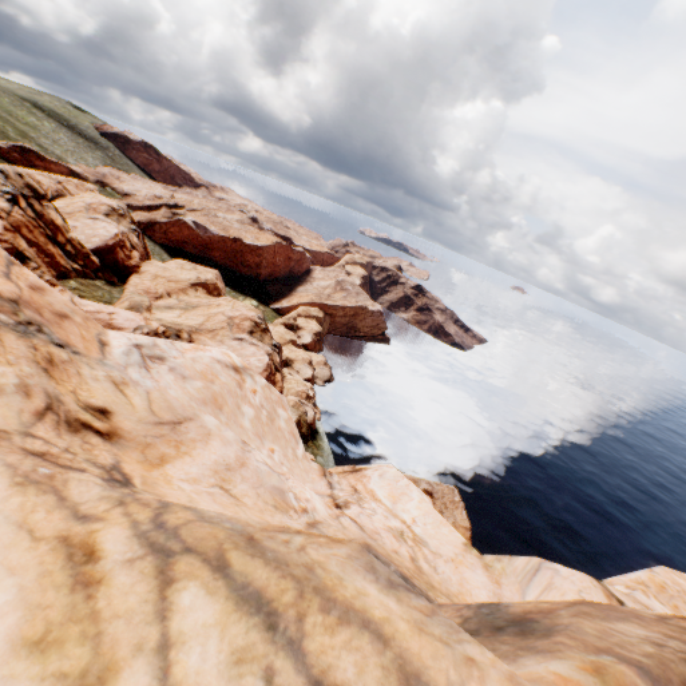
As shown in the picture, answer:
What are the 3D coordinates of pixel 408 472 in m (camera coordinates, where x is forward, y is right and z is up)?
(51.01, 7.75, -15.71)

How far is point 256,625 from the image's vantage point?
4231mm

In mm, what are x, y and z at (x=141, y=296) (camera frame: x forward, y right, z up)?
(46813, -22588, 5086)

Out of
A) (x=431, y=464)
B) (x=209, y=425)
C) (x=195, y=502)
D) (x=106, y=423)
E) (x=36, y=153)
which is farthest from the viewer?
(x=36, y=153)

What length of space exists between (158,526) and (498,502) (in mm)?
55044

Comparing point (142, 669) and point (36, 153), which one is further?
point (36, 153)

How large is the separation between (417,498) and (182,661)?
12807mm

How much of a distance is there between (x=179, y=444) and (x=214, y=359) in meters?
5.76

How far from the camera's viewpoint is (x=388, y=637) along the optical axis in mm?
4416

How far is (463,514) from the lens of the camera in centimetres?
4553

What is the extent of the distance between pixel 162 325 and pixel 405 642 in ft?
142

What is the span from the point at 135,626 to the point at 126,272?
183 feet

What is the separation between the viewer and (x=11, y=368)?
760cm

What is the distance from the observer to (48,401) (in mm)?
7726

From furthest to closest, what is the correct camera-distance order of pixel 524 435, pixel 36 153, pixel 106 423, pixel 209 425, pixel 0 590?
1. pixel 524 435
2. pixel 36 153
3. pixel 209 425
4. pixel 106 423
5. pixel 0 590

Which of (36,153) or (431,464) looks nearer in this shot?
(431,464)

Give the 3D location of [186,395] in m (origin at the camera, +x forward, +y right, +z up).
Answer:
(11.65, -4.39, -1.49)

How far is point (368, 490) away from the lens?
1544cm

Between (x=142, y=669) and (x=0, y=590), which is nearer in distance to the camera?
(x=142, y=669)

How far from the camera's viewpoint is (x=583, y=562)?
48533 millimetres

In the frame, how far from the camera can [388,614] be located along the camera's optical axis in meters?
4.75

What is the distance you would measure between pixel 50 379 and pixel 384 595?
24.3 feet

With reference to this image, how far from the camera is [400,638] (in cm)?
443
